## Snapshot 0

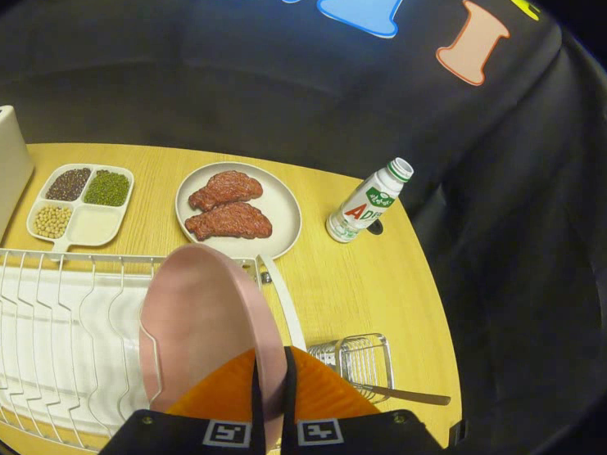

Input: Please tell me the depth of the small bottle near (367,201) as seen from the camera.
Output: 40 cm.
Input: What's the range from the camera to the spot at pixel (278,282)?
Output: 25 cm.
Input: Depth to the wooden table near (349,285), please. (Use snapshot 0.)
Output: 43 cm.
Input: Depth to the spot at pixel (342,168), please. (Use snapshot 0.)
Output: 64 cm.
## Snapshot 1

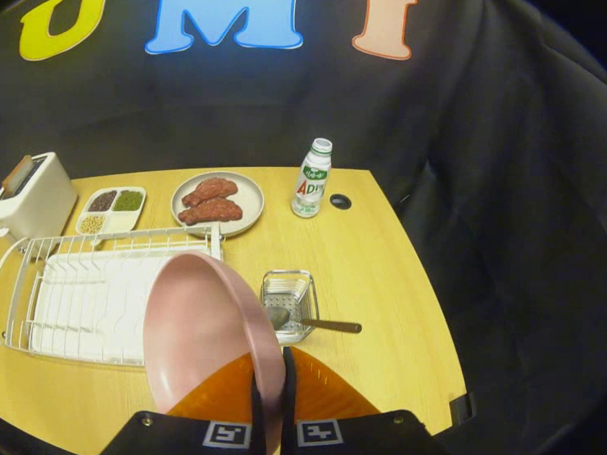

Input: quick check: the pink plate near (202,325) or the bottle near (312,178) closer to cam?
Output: The pink plate.
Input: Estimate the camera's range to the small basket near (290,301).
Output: 41 cm.
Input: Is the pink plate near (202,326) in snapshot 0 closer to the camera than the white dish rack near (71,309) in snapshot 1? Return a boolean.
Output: True
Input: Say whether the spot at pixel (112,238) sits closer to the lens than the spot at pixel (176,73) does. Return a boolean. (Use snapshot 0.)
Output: True
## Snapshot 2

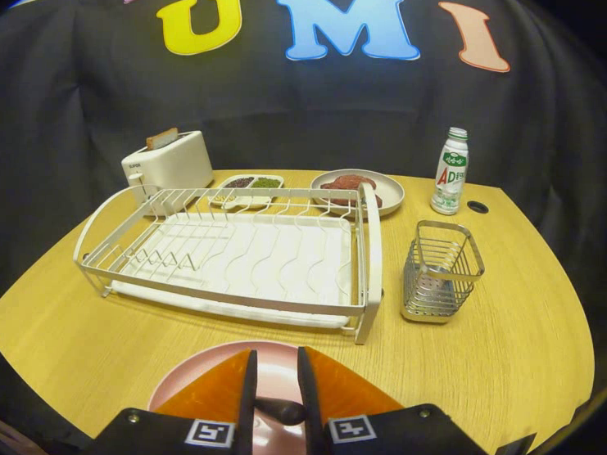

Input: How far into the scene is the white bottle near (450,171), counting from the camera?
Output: 44 cm.
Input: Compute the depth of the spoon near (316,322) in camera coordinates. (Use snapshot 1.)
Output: 32 cm.
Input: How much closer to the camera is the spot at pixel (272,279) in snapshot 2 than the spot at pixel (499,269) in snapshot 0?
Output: 26 cm.
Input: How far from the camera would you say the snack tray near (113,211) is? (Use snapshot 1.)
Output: 47 cm.
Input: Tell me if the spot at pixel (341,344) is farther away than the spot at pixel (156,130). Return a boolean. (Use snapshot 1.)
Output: False
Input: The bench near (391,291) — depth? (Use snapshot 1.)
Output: 48 cm.
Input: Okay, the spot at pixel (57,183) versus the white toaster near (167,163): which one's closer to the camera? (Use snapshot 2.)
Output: The white toaster near (167,163).
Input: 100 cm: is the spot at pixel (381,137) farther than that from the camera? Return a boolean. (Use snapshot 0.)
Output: False
